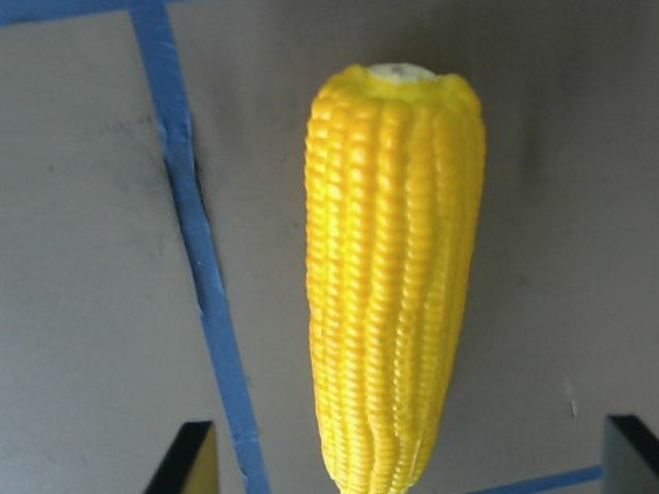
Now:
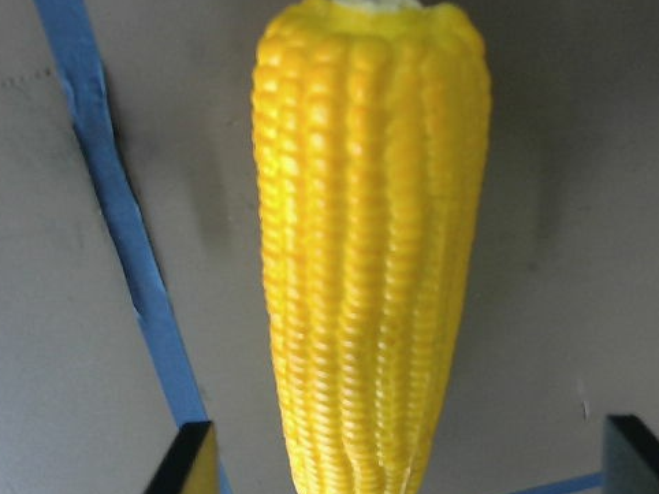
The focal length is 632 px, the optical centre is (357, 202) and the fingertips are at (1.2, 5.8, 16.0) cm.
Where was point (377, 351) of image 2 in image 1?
[396, 336]
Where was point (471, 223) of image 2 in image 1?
[470, 239]
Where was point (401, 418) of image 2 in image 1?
[413, 394]
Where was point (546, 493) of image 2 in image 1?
[542, 486]
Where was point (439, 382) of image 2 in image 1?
[444, 367]
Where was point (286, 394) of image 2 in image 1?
[321, 375]
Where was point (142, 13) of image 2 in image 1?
[223, 77]
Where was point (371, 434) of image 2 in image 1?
[389, 407]
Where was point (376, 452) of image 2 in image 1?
[393, 423]
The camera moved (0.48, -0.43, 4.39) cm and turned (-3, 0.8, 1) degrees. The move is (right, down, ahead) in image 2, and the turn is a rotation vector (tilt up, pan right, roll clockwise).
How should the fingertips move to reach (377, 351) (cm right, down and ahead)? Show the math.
Match in image 1: (396, 336)
Lens distortion: small
Corrected for the turn = (396, 336) rotated by (3, -0.8, -1) degrees = (389, 301)
Disparity in y = 301 - 351 = -50 px
Pixels from centre = 301 - 202 = 99 px
Depth = (focal length * move down - pixels from centre * move ahead) / disparity = (632 * (-0.43) - 99 * 4.39) / (-50) = (-271.76 - 434.61) / (-50) = -706.37 / (-50) = 14.1 cm
Right of the camera = (x - centre x) * depth / focal length = (377 - 357) * 14.1 / 632 = 0.4 cm
Down from the camera = (y - centre y) * depth / focal length = (351 - 202) * 14.1 / 632 = 3.3 cm
From the fingertips = (right, down, depth) - fingertips = (0.4, 3.3, 14.1) - (1.2, 5.8, 16.0) = (-0.8, -2.5, -1.9) cm
Would closing now pinch that exact spot? no
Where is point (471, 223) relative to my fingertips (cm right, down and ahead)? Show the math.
Match in image 1: (470, 239)
Lens distortion: small
Corrected for the turn = (470, 239) rotated by (3, -0.8, -1) degrees = (461, 204)
Disparity in y = 204 - 223 = -19 px
Pixels from centre = 204 - 202 = 2 px
Depth = (focal length * move down - pixels from centre * move ahead) / disparity = (632 * (-0.43) - 2 * 4.39) / (-19) = (-271.76 - 8.78) / (-19) = -280.54 / (-19) = 14.8 cm
Right of the camera = (x - centre x) * depth / focal length = (471 - 357) * 14.8 / 632 = 2.7 cm
Down from the camera = (y - centre y) * depth / focal length = (223 - 202) * 14.8 / 632 = 0.5 cm
From the fingertips = (right, down, depth) - fingertips = (2.7, 0.5, 14.8) - (1.2, 5.8, 16.0) = (1.5, -5.3, -1.2) cm
Would closing now pinch that exact spot? no
